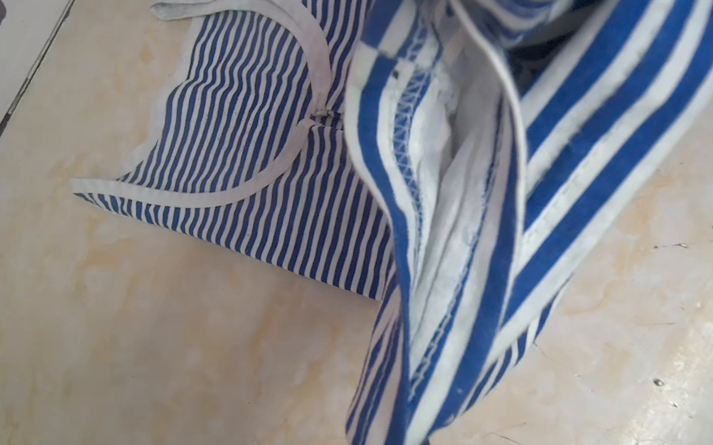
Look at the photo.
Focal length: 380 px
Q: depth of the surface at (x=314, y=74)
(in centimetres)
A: 30.5 centimetres
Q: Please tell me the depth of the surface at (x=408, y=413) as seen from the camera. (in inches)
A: 3.2 inches
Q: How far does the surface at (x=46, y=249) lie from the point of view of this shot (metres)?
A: 0.382 metres
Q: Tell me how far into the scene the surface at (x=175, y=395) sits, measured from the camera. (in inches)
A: 12.2 inches
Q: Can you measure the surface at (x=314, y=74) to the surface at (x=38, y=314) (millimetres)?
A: 331 millimetres
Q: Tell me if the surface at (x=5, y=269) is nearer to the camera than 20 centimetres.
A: no
